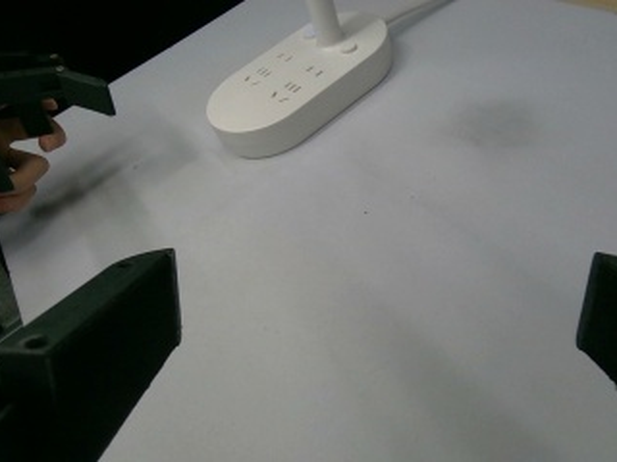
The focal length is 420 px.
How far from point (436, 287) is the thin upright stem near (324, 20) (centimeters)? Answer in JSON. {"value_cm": 24.4}
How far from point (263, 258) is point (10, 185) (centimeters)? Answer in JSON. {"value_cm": 15.3}
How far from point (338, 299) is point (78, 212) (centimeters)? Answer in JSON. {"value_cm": 26.7}
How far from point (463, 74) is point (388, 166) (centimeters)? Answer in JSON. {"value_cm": 11.4}
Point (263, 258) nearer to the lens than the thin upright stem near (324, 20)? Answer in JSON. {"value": true}
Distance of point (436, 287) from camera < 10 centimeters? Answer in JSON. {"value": false}
